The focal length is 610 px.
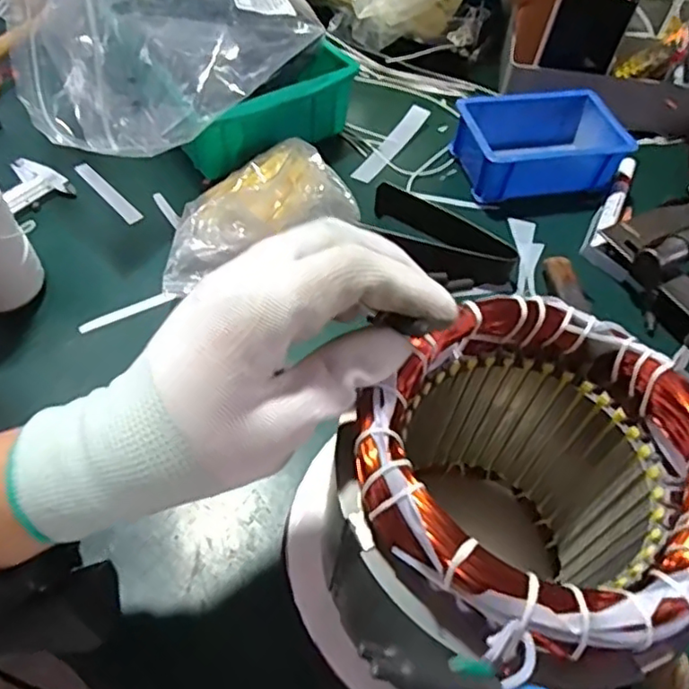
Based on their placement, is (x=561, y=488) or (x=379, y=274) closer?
(x=379, y=274)

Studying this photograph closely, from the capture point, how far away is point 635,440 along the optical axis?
27.6cm

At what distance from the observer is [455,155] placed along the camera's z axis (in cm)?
62.2

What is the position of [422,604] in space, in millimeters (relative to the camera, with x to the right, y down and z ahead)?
(28, 93, 229)

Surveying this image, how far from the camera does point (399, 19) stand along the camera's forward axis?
2.133 ft

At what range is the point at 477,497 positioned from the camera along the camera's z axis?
39.8cm

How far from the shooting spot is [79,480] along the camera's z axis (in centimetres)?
22.7

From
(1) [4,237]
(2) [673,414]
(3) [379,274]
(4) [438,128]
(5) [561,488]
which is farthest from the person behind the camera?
(4) [438,128]

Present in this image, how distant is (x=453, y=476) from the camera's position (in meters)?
0.397

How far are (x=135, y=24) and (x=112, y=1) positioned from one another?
6.3cm

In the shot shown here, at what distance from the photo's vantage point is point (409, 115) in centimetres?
64.3

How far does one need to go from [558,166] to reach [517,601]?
1.522 ft

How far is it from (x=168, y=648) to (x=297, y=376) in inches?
8.43

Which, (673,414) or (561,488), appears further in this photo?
(561,488)

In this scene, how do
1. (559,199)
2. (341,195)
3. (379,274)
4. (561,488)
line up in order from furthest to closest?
1. (559,199)
2. (341,195)
3. (561,488)
4. (379,274)

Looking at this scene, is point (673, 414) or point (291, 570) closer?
point (673, 414)

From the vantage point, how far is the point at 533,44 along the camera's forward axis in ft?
2.047

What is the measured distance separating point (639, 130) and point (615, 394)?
0.501m

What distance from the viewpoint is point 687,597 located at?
20.9 cm

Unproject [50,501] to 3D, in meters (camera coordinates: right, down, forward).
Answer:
(-0.111, 0.059, 0.229)

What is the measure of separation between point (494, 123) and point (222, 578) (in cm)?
49.6

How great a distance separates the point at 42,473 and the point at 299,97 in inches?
17.14

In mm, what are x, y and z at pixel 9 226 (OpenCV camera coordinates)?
(-237, -84, 418)
